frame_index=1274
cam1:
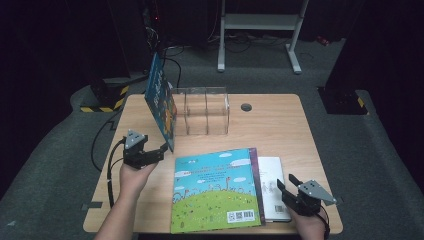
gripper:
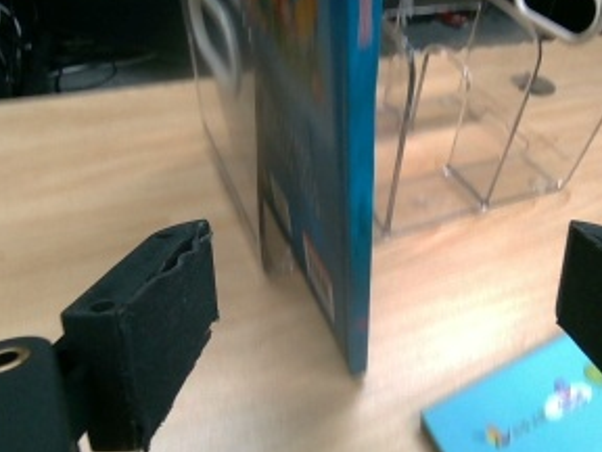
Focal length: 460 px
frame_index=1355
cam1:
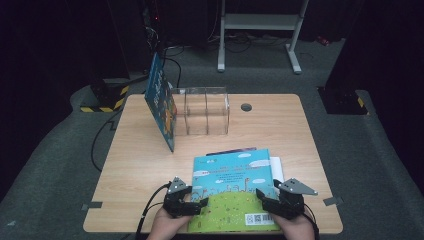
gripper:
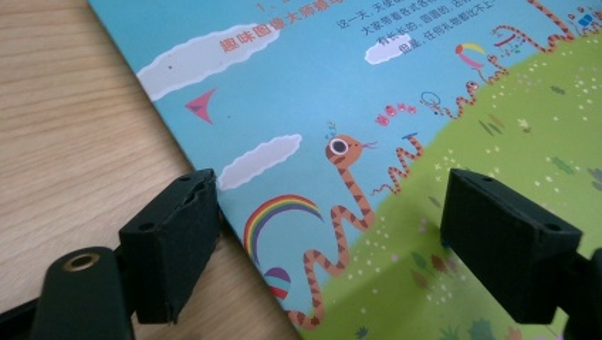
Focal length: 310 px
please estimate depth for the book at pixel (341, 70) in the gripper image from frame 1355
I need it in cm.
The depth is 11.6 cm.
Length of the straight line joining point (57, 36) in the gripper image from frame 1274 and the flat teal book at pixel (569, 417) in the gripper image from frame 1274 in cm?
They're about 199.8 cm apart.
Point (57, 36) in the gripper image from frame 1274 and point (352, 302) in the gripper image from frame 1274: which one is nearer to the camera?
Point (352, 302) in the gripper image from frame 1274 sits closer.
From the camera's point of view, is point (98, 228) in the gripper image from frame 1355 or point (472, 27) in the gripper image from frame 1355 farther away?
Point (472, 27) in the gripper image from frame 1355 is the farther one.
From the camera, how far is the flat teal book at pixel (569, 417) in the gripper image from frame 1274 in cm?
Roughly 18.6 cm from the viewpoint.
